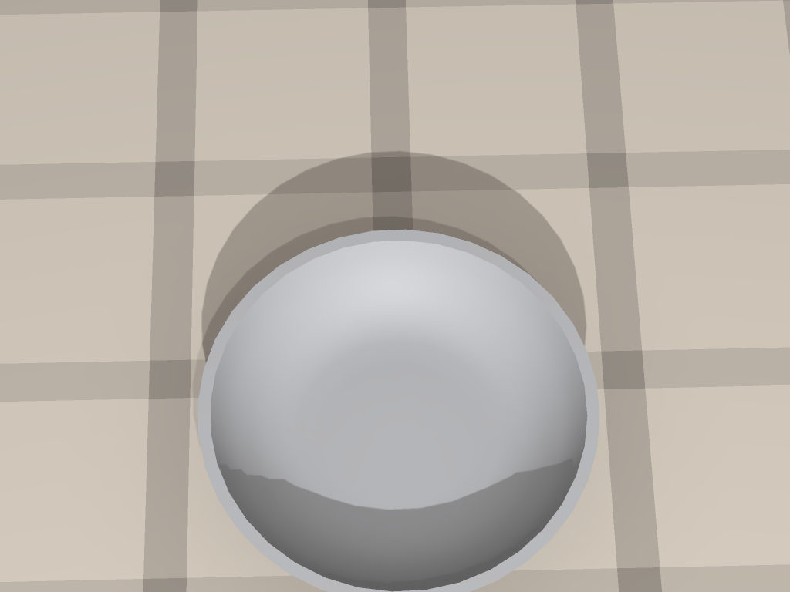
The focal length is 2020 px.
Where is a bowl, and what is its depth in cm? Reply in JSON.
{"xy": [398, 415], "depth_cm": 49.8}
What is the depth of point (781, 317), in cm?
51.4
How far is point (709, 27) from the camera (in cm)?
55.0
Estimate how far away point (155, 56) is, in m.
0.545
